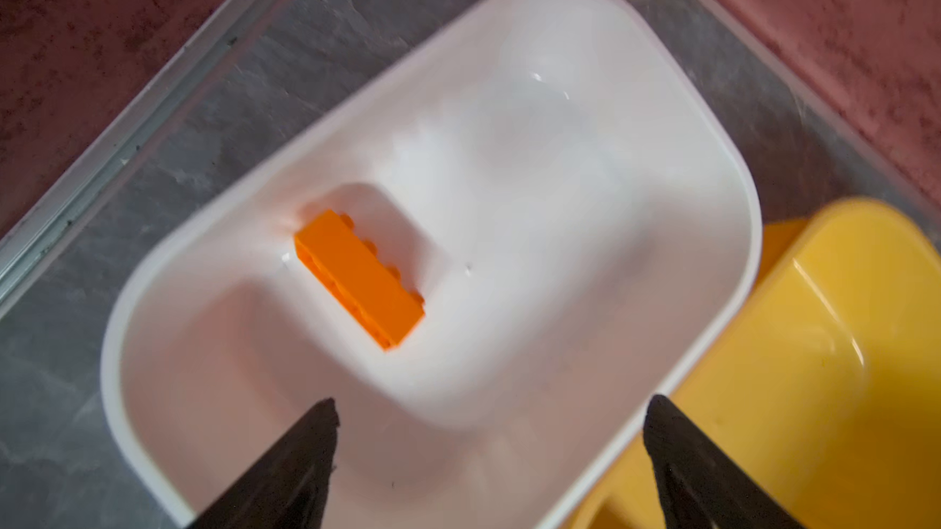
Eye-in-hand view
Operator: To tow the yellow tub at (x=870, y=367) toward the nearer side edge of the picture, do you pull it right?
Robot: yes
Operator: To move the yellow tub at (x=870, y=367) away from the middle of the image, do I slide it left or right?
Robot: right
